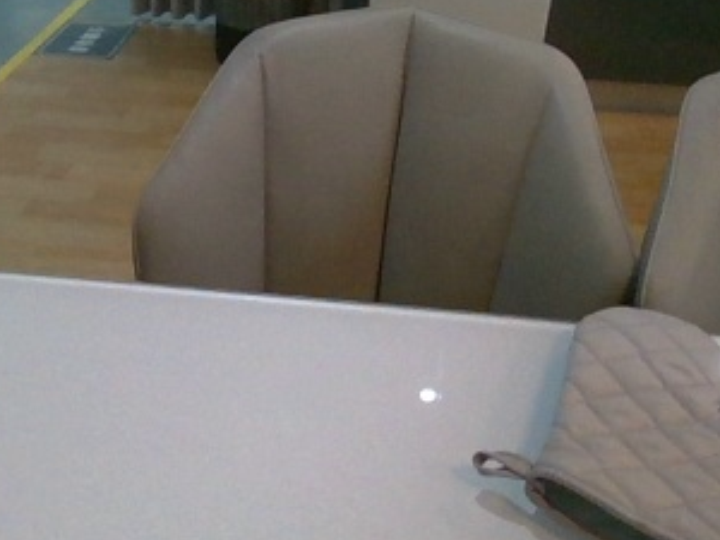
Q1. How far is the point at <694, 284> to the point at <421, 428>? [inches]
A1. around 12.9 inches

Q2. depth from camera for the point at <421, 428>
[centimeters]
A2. around 65.9 centimeters

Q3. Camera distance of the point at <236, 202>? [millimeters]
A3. around 946 millimeters

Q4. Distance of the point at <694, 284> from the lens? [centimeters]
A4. around 85.2 centimeters

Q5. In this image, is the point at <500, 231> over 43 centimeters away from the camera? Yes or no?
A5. yes

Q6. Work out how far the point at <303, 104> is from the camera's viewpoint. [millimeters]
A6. around 941 millimeters

